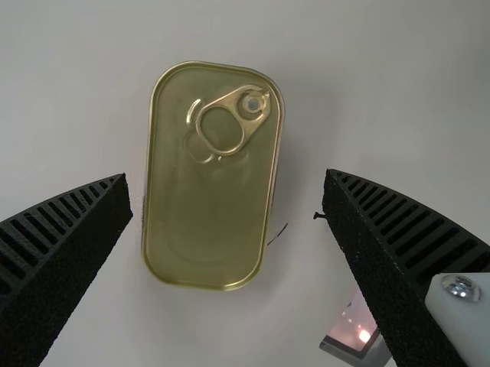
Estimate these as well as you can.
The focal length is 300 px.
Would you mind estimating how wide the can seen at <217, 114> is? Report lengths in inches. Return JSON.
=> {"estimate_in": 2.3}
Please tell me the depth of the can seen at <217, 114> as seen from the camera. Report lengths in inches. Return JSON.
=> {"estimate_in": 5.3}
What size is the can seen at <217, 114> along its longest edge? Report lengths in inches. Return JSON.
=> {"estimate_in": 4.1}
